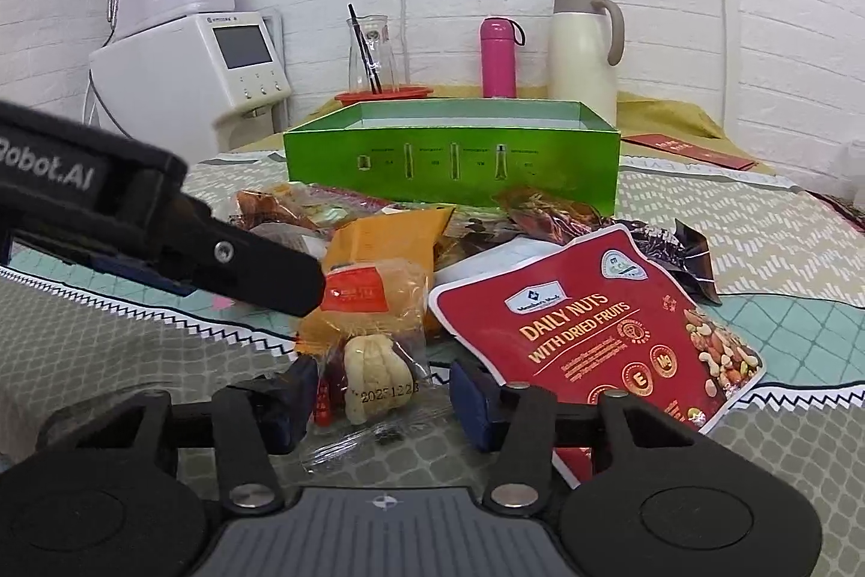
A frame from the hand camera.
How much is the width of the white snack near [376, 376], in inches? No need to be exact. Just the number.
1
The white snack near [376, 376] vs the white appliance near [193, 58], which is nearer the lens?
white snack
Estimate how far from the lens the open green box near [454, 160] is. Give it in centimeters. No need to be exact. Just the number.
34
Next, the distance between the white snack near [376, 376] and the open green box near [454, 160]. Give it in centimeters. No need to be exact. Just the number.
23
